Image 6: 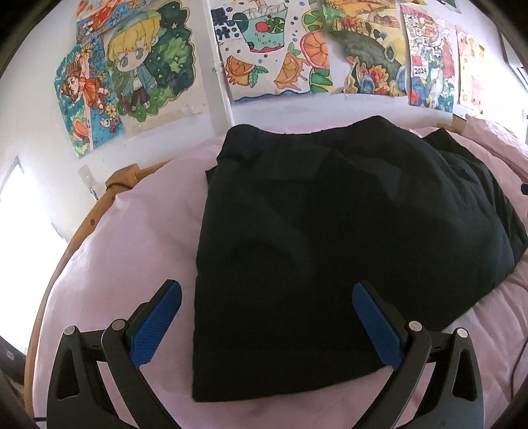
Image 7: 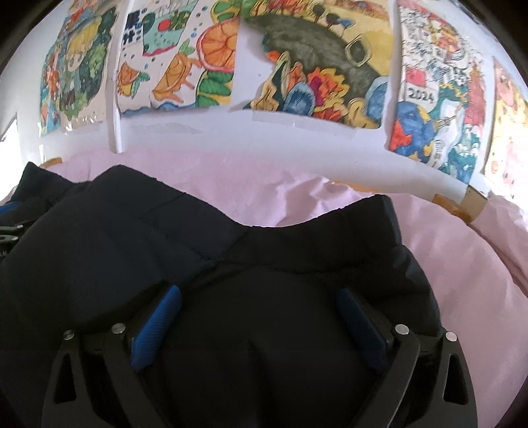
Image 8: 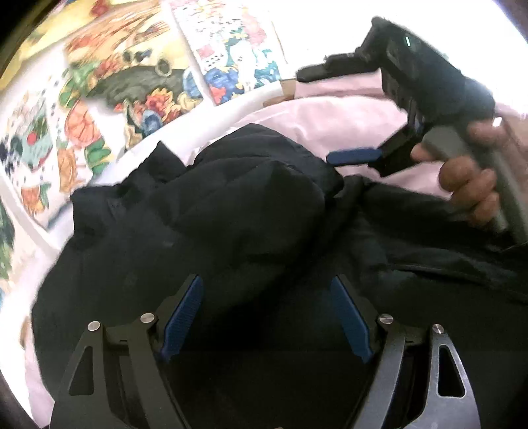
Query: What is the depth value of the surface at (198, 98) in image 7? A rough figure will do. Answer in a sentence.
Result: The depth is 28 centimetres.
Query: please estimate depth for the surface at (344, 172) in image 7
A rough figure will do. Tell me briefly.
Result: Around 33 centimetres.
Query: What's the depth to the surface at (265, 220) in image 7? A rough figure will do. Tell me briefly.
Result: Roughly 21 centimetres from the viewpoint.
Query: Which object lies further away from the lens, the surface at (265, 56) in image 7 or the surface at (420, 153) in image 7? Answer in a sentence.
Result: That's the surface at (420, 153) in image 7.
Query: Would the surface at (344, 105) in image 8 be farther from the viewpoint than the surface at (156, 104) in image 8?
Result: No
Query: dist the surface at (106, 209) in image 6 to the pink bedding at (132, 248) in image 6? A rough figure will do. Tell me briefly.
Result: Best guess: 30 centimetres.
